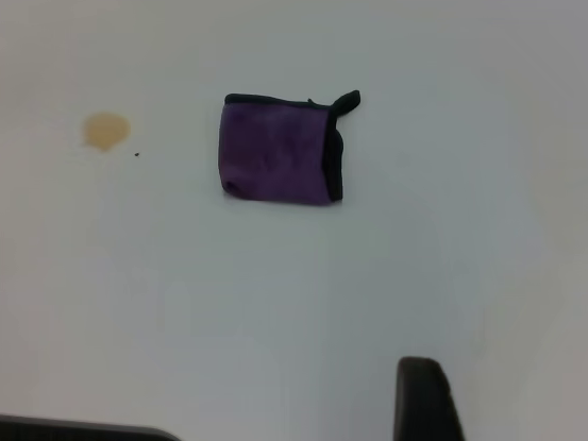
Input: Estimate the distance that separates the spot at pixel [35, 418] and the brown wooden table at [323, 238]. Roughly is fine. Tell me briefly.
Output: This image doesn't seem to have a brown wooden table in it.
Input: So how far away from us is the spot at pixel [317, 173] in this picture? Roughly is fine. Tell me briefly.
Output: Around 56 centimetres.
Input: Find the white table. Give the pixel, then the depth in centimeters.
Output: [406, 272], 54 centimetres
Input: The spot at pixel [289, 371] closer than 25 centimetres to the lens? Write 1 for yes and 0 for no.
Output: 0
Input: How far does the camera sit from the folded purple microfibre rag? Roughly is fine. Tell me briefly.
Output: I'd estimate 57 centimetres.
